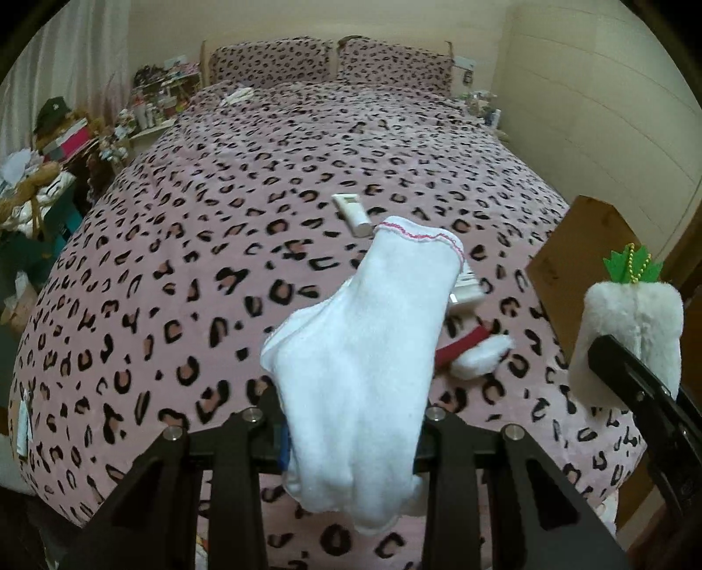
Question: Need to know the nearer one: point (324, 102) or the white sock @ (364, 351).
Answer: The white sock @ (364, 351).

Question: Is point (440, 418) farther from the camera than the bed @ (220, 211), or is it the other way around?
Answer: The bed @ (220, 211).

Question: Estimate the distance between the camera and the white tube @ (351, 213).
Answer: 39.4cm.

